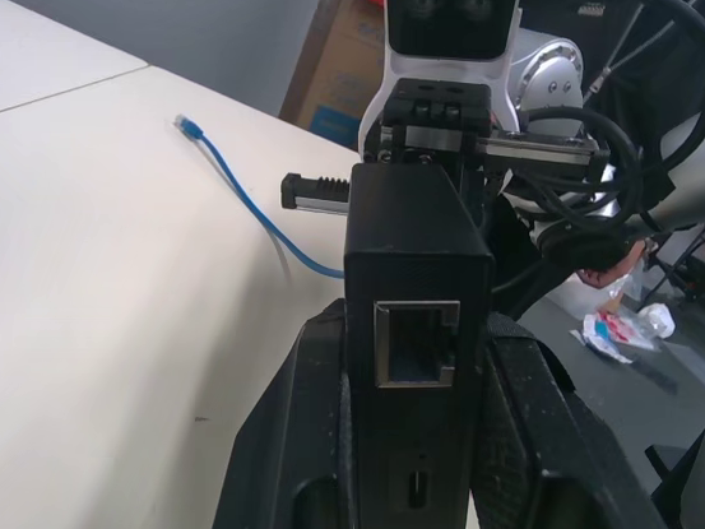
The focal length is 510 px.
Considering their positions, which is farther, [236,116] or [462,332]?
[236,116]

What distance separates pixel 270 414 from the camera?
68 mm

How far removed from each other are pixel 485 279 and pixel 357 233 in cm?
2.0

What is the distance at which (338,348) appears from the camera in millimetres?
78

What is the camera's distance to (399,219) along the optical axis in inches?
3.22

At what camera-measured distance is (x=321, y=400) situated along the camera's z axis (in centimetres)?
6.7

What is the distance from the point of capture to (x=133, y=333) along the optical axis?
0.260m

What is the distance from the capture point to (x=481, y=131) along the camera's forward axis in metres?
0.164

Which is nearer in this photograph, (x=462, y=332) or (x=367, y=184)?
(x=462, y=332)

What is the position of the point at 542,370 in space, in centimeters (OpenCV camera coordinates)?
(2.7, 1.5, 7.1)

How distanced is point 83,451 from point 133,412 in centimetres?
2.7

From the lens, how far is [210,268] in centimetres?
33.4

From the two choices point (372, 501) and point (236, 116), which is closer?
point (372, 501)

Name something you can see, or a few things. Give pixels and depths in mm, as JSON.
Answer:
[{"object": "box", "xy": [412, 351], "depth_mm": 73}]

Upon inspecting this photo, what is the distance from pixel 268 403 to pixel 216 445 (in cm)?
17.3

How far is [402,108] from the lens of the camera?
165 mm

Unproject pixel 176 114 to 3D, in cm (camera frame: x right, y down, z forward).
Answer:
(-18.6, -15.9, 53.7)

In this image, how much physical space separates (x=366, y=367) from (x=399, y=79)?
128 millimetres
